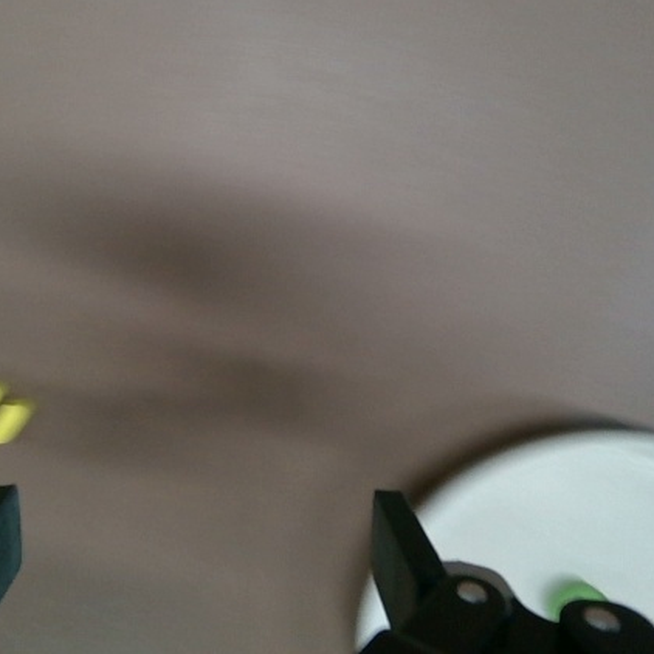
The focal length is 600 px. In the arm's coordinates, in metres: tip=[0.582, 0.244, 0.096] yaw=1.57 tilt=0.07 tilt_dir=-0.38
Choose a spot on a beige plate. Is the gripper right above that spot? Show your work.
Beige plate: pixel (608, 515)
Where the gripper would land: (220, 377)
Gap right in the picture ≈ 0.175 m
Gap up in the picture ≈ -0.066 m
Picture right, in the arm's axes = (cos(yaw), sin(yaw)) = (cos(1.57), sin(1.57)) = (0.001, 1.000)
Picture up, in the arm's axes = (-sin(yaw), cos(yaw)) = (-1.000, 0.001)
Move = gap right * picture right + gap up * picture up = 0.175 * (0.001, 1.000) + (-0.066) * (-1.000, 0.001) = (0.066, 0.175) m
Goal = tip + move = (0.582, 0.244) + (0.066, 0.175) = (0.648, 0.419) m
Length of the move = sqrt(0.066^2 + 0.175^2) = 0.187 m
Lined up (within 0.02 m)? 0.187 >= 0.02, so no
